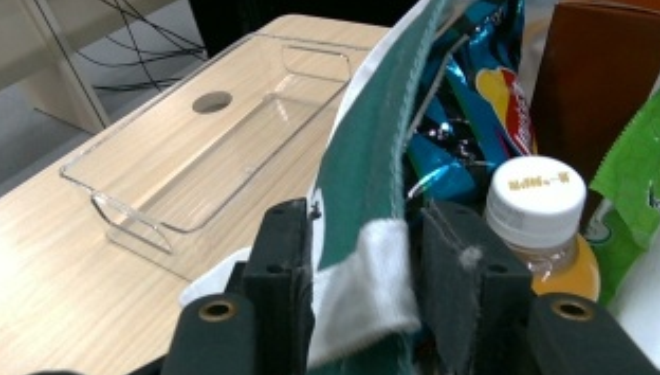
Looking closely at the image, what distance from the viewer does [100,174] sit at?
1.572 feet

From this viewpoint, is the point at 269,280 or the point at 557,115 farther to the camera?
the point at 557,115

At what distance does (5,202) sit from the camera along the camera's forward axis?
1.525 feet

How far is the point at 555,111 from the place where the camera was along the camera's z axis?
9.28 inches

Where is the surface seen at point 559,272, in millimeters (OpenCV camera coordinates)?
(83, 31, 164)

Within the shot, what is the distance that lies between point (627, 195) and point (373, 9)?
3.762ft

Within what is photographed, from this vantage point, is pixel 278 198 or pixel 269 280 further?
pixel 278 198

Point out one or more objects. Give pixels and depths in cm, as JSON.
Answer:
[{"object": "bottle", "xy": [542, 229], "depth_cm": 15.1}, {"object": "tray", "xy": [199, 149], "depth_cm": 49.5}]

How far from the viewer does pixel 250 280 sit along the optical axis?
0.077m

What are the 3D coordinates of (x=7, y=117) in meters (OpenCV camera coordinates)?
(-1.379, -0.298, 1.962)

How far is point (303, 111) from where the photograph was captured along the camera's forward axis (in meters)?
0.524

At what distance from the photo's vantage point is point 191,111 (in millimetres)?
555

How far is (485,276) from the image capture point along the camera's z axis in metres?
0.072

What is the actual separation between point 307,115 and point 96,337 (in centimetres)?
30.4

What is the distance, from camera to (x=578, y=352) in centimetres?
6.0

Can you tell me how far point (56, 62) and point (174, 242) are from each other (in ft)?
4.991

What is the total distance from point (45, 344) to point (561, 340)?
0.373 meters

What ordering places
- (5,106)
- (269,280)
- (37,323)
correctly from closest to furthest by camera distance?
1. (269,280)
2. (37,323)
3. (5,106)
